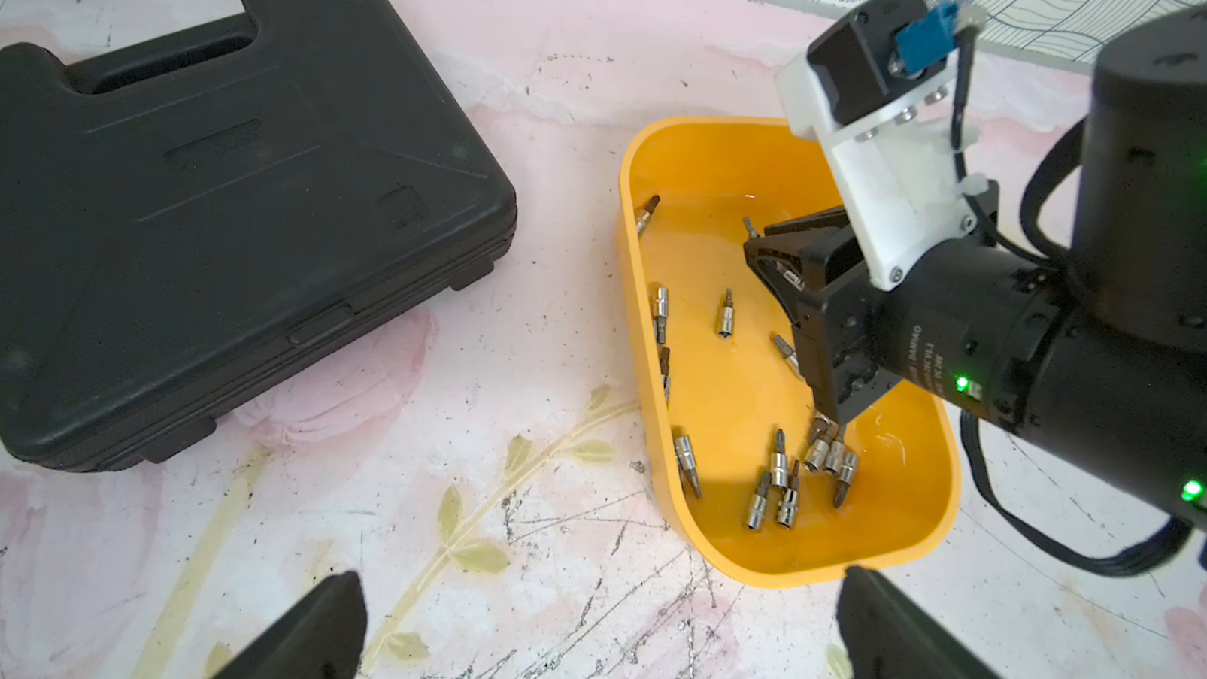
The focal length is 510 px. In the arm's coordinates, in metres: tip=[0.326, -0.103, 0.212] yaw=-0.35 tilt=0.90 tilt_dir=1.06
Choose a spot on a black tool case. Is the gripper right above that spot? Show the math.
Black tool case: at (186, 206)
Going straight down, the gripper lands at: (531, 572)
Error right in the image: about -0.168 m
Error up in the image: about 0.143 m
Image right, in the arm's axes = (cos(yaw), sin(yaw)) = (cos(-0.35), sin(-0.35)) = (0.939, -0.343)
Image up, in the arm's axes = (-sin(yaw), cos(yaw)) = (0.343, 0.939)
Move = error right * image right + error up * image up = -0.168 * (0.939, -0.343) + 0.143 * (0.343, 0.939) = (-0.109, 0.192) m
New position = tip + move = (0.326, -0.103) + (-0.109, 0.192) = (0.217, 0.089) m
Distance to move = sqrt((-0.109)^2 + 0.192^2) = 0.221 m
Lined up (within 0.02 m)? 0.221 >= 0.02, so no
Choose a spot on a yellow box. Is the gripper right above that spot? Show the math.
Yellow box: at (728, 168)
Going straight down, the gripper lands at: (531, 572)
Error right in the image: about 0.119 m
Error up in the image: about 0.233 m
Image right, in the arm's axes = (cos(yaw), sin(yaw)) = (cos(-0.35), sin(-0.35)) = (0.939, -0.343)
Image up, in the arm's axes = (-sin(yaw), cos(yaw)) = (0.343, 0.939)
Move = error right * image right + error up * image up = 0.119 * (0.939, -0.343) + 0.233 * (0.343, 0.939) = (0.192, 0.178) m
New position = tip + move = (0.326, -0.103) + (0.192, 0.178) = (0.518, 0.075) m
Distance to move = sqrt(0.192^2 + 0.178^2) = 0.262 m
Lined up (within 0.02 m)? 0.262 >= 0.02, so no
